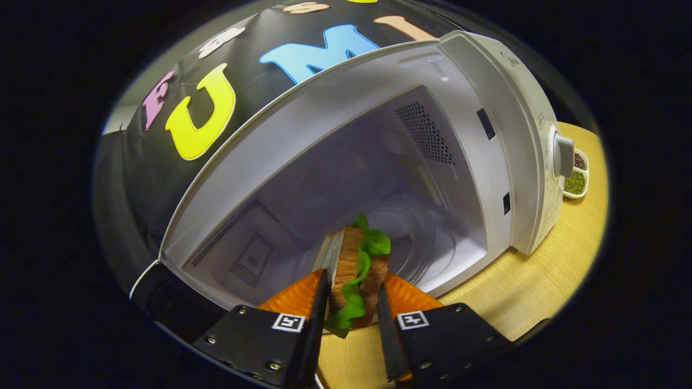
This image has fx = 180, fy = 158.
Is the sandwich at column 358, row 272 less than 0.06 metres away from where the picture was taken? no
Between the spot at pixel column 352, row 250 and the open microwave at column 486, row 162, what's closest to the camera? Looks like the open microwave at column 486, row 162.
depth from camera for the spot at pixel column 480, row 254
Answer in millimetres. Its depth is about 127 millimetres.
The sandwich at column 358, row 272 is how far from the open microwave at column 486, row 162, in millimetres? About 123 millimetres.
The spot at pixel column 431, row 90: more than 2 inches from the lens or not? yes
